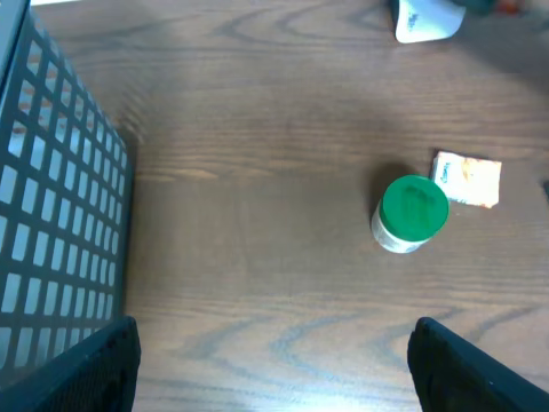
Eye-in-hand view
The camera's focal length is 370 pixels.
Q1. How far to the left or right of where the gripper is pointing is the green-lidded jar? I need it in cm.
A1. 14.1 cm right

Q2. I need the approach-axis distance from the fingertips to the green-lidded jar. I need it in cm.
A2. 26.1 cm

